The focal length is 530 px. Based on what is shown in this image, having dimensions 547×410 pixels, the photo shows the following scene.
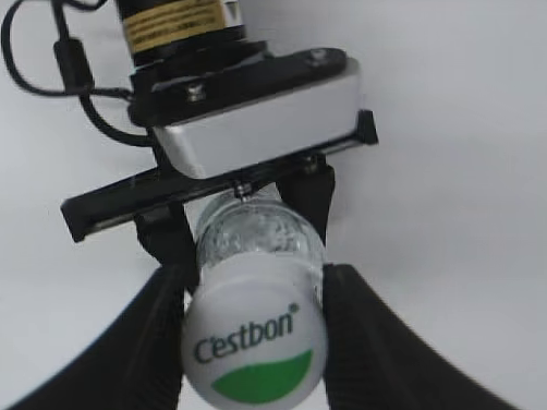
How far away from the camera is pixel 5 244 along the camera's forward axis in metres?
0.320

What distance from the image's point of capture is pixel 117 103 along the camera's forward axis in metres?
0.322

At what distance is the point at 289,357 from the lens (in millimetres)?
103

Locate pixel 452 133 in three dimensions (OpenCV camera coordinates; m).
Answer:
(0.116, -0.046, 0.349)

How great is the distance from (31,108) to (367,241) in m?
0.223

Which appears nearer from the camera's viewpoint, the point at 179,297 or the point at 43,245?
the point at 179,297

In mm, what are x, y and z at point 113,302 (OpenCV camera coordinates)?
(-98, 60, 328)

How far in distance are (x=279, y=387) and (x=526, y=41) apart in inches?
12.96

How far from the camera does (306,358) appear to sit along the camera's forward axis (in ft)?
0.338

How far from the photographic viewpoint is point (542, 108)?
0.355 m

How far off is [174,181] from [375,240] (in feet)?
0.511

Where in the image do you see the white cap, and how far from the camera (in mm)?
(255, 352), 103 mm

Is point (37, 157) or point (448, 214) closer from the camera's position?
point (37, 157)

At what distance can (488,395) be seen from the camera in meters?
0.074

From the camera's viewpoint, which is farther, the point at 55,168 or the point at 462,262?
the point at 462,262

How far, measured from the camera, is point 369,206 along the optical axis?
34.5cm

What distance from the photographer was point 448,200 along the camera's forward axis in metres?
0.351

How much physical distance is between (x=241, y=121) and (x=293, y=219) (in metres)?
0.072

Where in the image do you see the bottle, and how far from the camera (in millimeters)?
(258, 232), 228 millimeters
